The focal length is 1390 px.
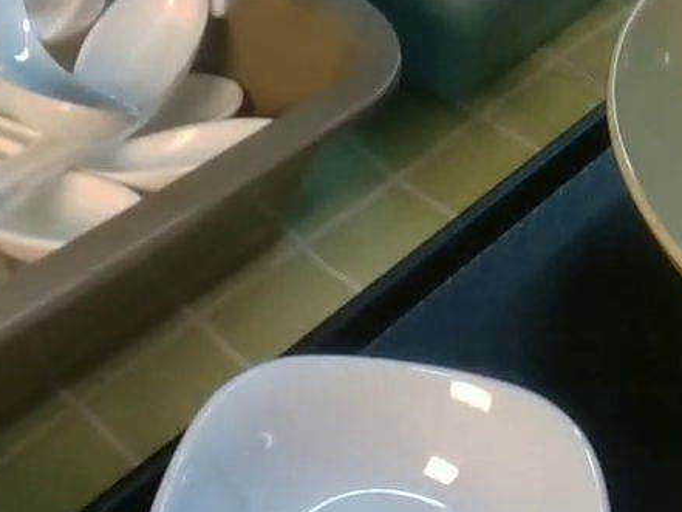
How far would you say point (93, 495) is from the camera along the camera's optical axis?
430 millimetres

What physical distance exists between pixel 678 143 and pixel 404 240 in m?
0.10

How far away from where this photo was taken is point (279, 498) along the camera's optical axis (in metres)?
0.41

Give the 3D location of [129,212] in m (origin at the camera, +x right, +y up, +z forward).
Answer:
(-0.057, 0.012, 0.387)

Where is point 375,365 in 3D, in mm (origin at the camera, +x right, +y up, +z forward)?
(10, -33, 423)

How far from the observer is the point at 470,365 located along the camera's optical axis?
1.494 ft

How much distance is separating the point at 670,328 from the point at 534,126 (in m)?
0.11

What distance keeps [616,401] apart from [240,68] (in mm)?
176

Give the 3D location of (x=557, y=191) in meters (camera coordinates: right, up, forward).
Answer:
(0.079, 0.024, 0.508)

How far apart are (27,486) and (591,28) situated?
294 millimetres

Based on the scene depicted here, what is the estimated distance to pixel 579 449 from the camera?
406 mm

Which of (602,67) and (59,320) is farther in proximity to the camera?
(602,67)

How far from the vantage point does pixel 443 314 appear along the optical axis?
18.47 inches

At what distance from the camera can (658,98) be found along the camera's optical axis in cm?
46.0

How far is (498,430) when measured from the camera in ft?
1.36

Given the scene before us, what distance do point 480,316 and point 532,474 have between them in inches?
2.93

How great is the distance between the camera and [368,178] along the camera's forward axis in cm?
51.9

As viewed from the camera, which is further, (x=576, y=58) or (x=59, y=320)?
(x=576, y=58)

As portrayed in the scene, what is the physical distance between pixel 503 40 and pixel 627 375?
144 mm

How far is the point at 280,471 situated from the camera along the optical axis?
1.364 ft
